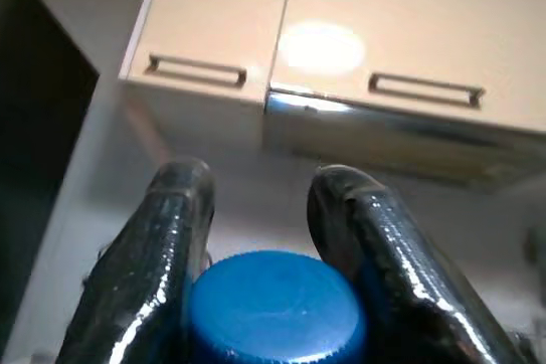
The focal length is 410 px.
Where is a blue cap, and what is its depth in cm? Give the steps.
Pixel: (279, 318)
Edges: (191, 319), (364, 319)
Size in the image = 364 - 191 = 173 px
Actual size ~ 2.6 cm
Distance from the camera = focal length * actual size / size in the image = 410 * 2.6 / 173 = 6.2 cm
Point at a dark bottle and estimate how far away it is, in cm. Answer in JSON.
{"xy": [176, 207], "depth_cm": 7.0}
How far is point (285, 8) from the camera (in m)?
0.836
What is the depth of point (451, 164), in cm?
91.3
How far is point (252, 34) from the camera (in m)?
0.820
